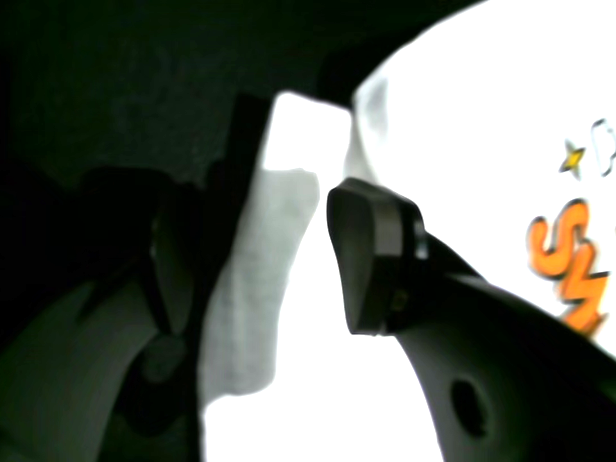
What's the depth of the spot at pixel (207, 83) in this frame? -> ~0.120 m
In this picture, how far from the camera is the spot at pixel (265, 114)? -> ~0.130 m
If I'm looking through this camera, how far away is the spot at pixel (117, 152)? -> ~0.107 m
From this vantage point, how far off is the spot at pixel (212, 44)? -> ~0.120 m
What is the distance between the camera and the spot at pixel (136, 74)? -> ~0.109 m
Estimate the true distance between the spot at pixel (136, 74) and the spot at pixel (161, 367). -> ~0.099 m
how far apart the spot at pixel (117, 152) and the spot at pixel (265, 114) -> ~0.053 m
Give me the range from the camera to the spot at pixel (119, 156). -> ~0.107 m
